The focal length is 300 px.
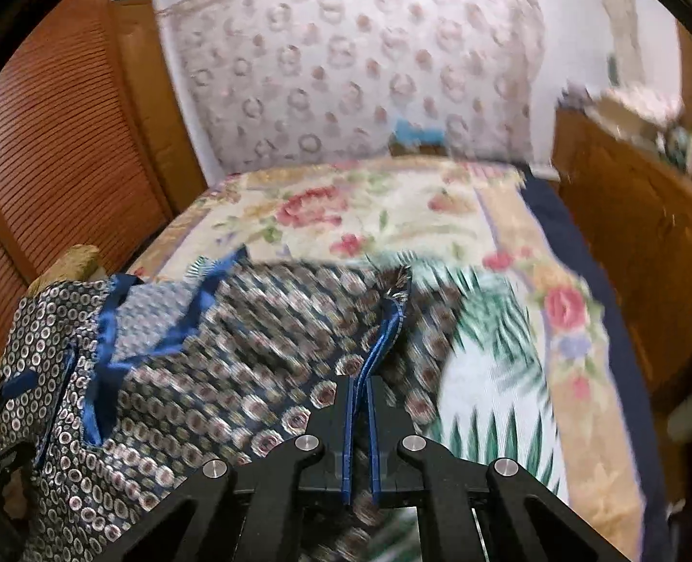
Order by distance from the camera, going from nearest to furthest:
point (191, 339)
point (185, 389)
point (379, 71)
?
point (185, 389)
point (191, 339)
point (379, 71)

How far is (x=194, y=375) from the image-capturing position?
0.198 meters

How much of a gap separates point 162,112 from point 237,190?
109.2cm

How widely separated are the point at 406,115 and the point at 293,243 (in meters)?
1.296

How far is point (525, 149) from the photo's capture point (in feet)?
4.944

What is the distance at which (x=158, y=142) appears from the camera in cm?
148.7

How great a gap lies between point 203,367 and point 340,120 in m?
1.825

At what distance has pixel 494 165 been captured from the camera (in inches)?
42.55

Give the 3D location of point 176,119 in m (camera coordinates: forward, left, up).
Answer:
(1.642, 1.174, 1.149)

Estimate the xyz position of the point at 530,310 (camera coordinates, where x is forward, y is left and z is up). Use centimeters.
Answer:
(49.8, -35.3, -4.9)

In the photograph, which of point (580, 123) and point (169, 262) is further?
point (580, 123)

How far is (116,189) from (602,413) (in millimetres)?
1534

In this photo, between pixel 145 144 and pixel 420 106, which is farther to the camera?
pixel 420 106

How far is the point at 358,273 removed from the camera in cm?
24.8

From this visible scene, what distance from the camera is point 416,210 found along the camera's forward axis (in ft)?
2.764

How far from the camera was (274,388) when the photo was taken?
18.5cm

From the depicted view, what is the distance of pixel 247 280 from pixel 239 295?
1.6cm

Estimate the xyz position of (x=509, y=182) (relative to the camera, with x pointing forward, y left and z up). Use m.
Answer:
(0.951, -0.589, 0.377)

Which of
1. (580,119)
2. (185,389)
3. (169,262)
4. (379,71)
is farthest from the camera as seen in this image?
(379,71)

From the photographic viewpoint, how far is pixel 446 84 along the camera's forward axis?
1.409 metres

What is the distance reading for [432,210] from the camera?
834 mm

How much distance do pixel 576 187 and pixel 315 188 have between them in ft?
4.666

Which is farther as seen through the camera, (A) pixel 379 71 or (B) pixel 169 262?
(A) pixel 379 71
